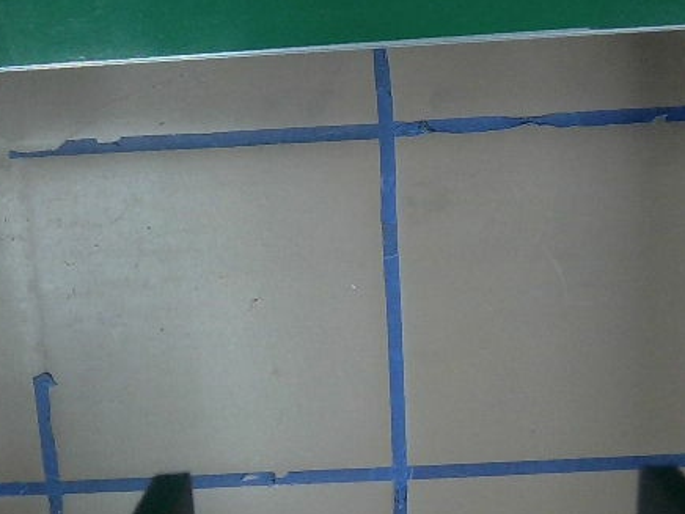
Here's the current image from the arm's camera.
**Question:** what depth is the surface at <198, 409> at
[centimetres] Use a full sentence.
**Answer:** The z-distance from the camera to the surface at <198, 409> is 53.5 cm.

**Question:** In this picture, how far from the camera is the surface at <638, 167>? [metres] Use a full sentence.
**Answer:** In camera coordinates, the surface at <638, 167> has a depth of 0.490 m.

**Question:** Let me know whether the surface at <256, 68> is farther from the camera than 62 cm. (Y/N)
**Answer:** N

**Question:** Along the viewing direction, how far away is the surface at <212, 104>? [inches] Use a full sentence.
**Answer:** The surface at <212, 104> sits 19.4 in from the camera.

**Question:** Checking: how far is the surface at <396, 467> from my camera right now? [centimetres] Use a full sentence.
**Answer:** Relative to the camera, the surface at <396, 467> sits at a depth of 53.8 cm.

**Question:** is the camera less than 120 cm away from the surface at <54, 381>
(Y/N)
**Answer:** Y

